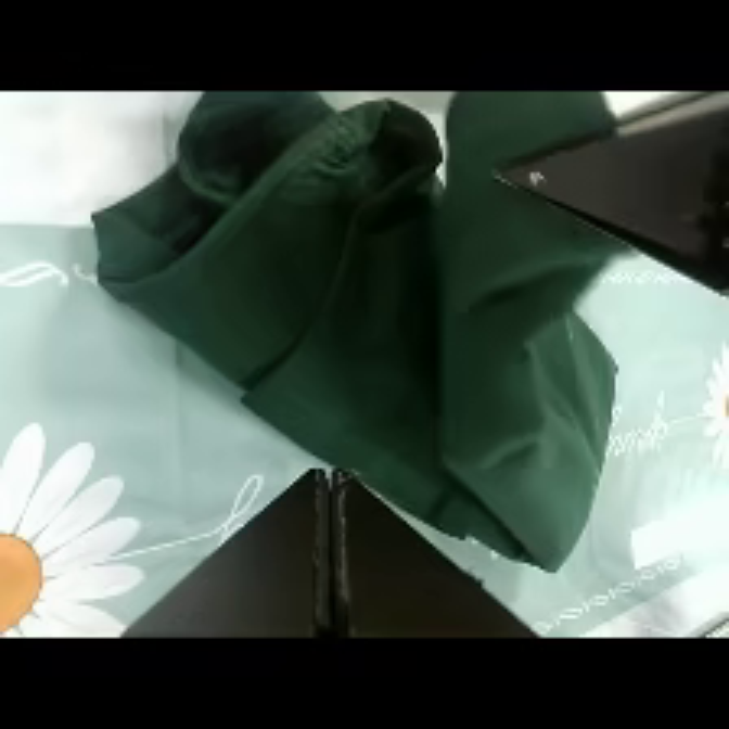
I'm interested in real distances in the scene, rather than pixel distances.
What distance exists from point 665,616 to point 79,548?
1.595 feet

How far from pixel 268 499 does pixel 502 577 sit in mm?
187

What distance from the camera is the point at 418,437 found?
396 mm

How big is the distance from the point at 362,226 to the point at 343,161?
0.032m

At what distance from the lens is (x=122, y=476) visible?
0.317 metres

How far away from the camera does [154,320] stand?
0.321m

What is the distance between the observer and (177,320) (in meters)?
0.327

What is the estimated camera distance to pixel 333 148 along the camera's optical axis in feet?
1.188

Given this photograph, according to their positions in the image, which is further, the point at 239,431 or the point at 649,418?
the point at 649,418

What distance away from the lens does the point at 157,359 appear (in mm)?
326

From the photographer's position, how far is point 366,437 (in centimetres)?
38.1

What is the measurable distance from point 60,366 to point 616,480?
411 millimetres

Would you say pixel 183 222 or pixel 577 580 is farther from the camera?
pixel 577 580

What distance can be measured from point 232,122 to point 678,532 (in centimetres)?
48.5

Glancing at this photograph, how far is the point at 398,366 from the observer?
39.1 centimetres

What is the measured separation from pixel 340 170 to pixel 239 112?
0.055m

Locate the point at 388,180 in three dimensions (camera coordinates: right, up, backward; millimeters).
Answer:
(24, 97, -386)

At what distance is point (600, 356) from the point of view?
20.55 inches

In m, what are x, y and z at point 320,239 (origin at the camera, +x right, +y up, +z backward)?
(-0.009, 0.065, -0.367)

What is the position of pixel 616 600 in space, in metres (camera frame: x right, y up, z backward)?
(0.201, -0.162, -0.566)

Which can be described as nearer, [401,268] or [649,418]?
[401,268]

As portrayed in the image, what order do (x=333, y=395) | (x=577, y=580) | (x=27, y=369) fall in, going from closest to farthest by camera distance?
(x=27, y=369) < (x=333, y=395) < (x=577, y=580)

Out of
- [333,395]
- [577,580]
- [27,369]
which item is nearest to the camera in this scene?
[27,369]
